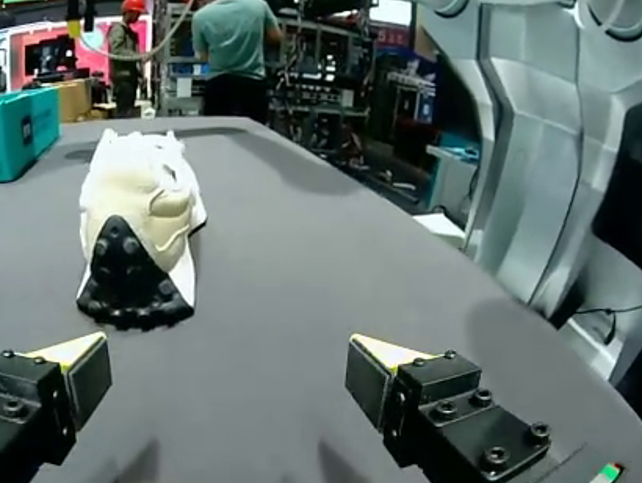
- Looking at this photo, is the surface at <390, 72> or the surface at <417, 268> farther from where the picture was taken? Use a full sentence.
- Ranking the surface at <390, 72> and the surface at <417, 268> by depth, the farther comes out as the surface at <390, 72>.
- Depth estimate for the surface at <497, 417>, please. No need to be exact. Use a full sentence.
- The distance between the lens and the surface at <497, 417> is 6cm.
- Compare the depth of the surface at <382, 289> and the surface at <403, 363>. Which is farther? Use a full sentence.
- Of the surface at <382, 289> and the surface at <403, 363>, the one with the larger depth is the surface at <382, 289>.
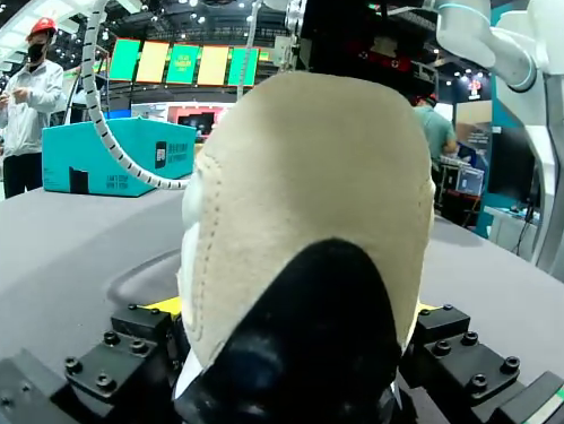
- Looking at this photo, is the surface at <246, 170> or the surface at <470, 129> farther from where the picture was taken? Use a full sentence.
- Ranking the surface at <246, 170> and the surface at <470, 129> by depth, the farther comes out as the surface at <470, 129>.
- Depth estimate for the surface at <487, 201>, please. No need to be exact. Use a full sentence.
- The distance between the lens and the surface at <487, 201> is 99cm.
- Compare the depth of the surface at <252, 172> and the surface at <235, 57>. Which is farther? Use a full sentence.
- Of the surface at <252, 172> and the surface at <235, 57>, the one with the larger depth is the surface at <235, 57>.
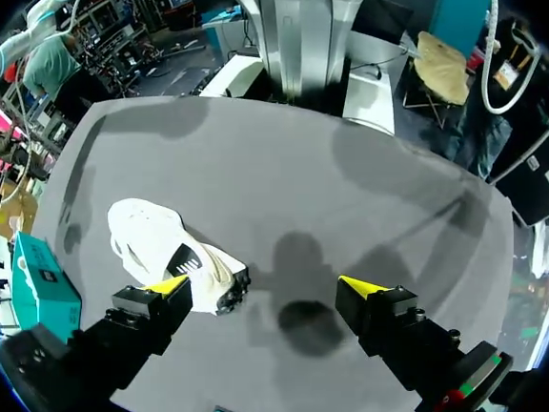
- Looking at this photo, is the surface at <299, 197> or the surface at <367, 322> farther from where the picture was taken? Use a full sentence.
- Ranking the surface at <299, 197> and the surface at <367, 322> by depth, the farther comes out as the surface at <299, 197>.
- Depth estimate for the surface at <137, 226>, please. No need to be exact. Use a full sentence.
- The distance between the lens and the surface at <137, 226> is 25cm.
